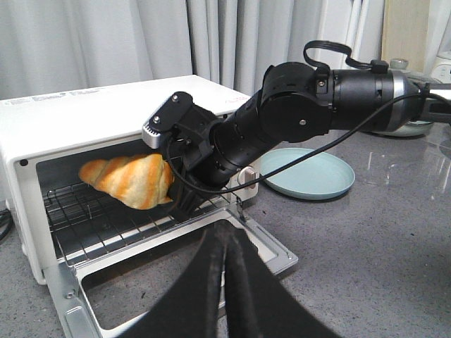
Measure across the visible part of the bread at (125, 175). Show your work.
True span ~ 6.9 cm
Edges: (123, 156), (129, 206)
Span in pixels = sqrt((129 - 123)**2 + (206 - 156)**2) = 50 px
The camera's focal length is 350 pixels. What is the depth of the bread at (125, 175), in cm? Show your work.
Depth = focal length * true span / span in pixels = 350 * 6.9 / 50 = 48.3 cm
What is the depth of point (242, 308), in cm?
6.9
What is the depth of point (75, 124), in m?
0.421
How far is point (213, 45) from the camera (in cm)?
75.1
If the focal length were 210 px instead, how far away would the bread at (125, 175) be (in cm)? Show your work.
Depth = focal length * true span / span in pixels = 210 * 6.9 / 50 = 29.0 cm
